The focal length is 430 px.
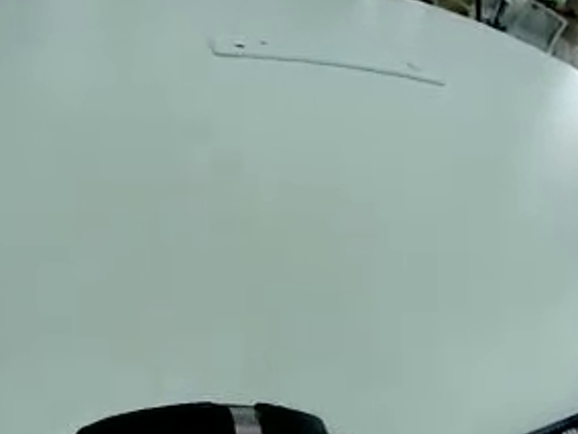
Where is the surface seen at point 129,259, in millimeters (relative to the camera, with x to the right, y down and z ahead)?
(-81, 21, 207)

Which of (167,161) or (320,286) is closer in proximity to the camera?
(320,286)

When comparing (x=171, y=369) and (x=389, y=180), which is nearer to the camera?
(x=171, y=369)

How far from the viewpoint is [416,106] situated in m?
0.435

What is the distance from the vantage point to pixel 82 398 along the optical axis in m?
0.150

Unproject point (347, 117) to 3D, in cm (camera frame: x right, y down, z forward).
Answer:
(5.2, -8.8, 37.4)

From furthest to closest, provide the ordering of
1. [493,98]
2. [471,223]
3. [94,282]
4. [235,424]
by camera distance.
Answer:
[493,98], [471,223], [94,282], [235,424]

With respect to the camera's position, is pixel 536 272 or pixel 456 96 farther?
pixel 456 96

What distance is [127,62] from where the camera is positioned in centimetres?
37.7

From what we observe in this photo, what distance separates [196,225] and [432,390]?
15.3 cm

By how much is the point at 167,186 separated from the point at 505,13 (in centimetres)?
383.6

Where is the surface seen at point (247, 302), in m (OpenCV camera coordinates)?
(-0.020, 0.041, 0.205)

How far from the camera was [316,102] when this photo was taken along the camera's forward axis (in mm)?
382

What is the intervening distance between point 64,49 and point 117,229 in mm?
282

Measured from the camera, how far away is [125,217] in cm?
22.9

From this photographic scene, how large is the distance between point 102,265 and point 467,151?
339mm

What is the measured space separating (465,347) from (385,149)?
0.594ft

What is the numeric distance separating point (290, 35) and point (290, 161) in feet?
0.941

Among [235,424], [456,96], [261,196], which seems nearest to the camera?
[235,424]

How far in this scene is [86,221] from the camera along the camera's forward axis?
0.220 m

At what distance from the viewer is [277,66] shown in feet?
1.404

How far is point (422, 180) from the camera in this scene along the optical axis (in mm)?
328

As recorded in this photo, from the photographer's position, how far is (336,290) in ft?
0.738
